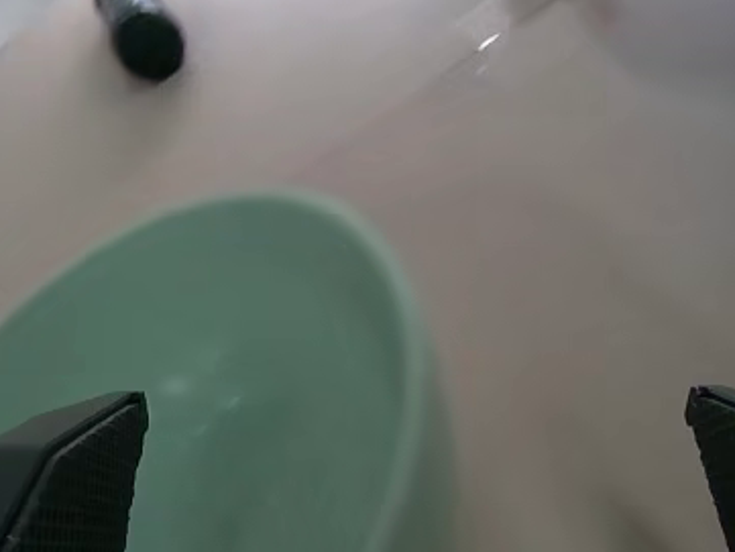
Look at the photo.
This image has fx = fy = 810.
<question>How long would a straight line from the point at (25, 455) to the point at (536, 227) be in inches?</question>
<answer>5.7 inches</answer>
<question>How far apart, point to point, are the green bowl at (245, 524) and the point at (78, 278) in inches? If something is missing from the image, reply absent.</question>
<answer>roughly 2.7 inches</answer>
